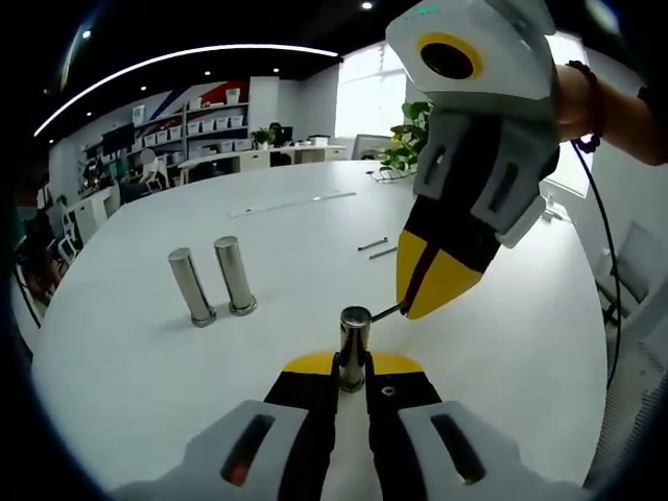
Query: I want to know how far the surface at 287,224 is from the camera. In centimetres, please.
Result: Approximately 34.0 cm.
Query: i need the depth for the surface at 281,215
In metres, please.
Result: Depth: 0.377 m.
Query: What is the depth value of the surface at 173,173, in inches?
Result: It's roughly 134.0 in from the lens.
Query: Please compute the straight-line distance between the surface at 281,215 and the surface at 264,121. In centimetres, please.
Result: I get 544.7 cm.
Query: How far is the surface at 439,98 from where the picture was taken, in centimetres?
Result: Approximately 9.2 cm.
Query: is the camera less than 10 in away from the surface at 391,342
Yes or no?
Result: yes
